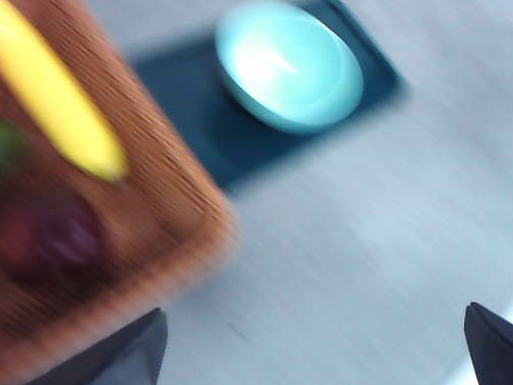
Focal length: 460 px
Of left or right, which half of the picture lacks the green fruit located at <4, 140>?
(a) right (b) left
Answer: a
Sideways bump of the green fruit located at <4, 140> with the gripper: trailing edge is right or left, camera view?
(a) right (b) left
Answer: a
Bucketing x into two bins where bin 0 is the right half, which does the yellow banana fall in, column 0 or column 1?
(a) column 1 (b) column 0
Answer: a
Should an alarm that triggers when the yellow banana is right of the gripper in the camera view stay silent?
(a) no (b) yes
Answer: b
